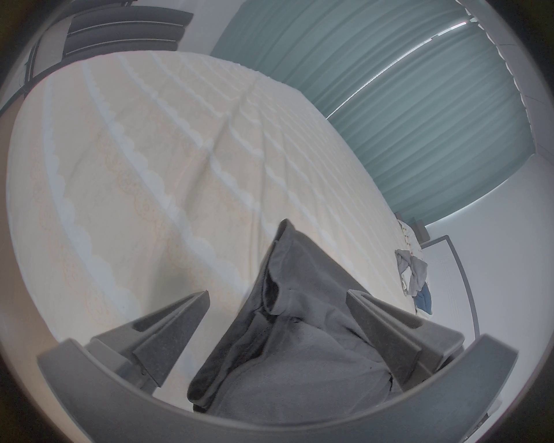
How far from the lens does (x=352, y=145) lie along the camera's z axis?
1.298 metres

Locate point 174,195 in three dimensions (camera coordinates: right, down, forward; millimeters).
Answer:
(-89, -23, 115)

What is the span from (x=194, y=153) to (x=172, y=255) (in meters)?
0.112

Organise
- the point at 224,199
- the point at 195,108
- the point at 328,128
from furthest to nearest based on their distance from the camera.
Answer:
the point at 328,128 → the point at 195,108 → the point at 224,199

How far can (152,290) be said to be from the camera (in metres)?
0.079

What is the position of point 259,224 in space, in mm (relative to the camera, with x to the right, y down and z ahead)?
(-18, 3, 167)

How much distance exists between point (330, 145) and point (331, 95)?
3.323 feet

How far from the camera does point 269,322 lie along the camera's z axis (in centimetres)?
11.2

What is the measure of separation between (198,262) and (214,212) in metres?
0.050

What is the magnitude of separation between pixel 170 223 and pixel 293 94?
0.994 metres

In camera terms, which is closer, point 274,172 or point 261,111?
point 274,172

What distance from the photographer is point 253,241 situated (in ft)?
0.498

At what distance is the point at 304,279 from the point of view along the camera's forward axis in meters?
0.154

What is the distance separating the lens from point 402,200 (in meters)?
1.374

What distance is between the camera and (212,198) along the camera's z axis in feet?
0.461

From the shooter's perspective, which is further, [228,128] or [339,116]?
[339,116]

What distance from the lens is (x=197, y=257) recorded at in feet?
0.365

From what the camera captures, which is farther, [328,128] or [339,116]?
[339,116]

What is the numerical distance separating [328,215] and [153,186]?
0.892 ft

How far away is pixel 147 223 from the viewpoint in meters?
0.093

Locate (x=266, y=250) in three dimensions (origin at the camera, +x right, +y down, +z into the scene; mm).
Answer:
(-10, 30, 158)

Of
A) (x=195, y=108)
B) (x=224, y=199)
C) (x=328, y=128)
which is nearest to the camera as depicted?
(x=224, y=199)

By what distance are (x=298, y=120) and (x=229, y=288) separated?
0.534 metres
